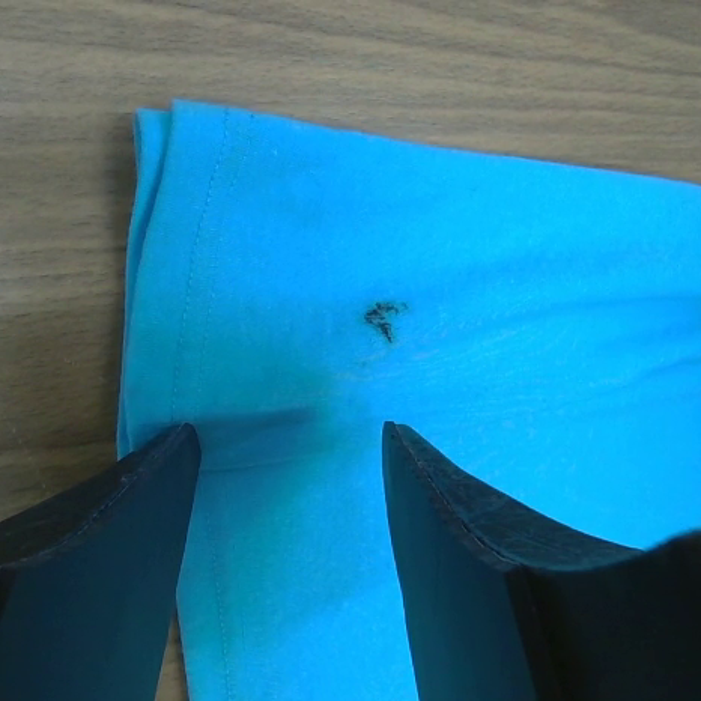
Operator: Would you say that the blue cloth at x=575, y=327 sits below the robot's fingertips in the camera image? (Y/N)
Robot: N.
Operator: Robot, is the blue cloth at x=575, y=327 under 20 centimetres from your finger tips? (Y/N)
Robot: Y.
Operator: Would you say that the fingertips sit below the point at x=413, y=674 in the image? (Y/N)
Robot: N.
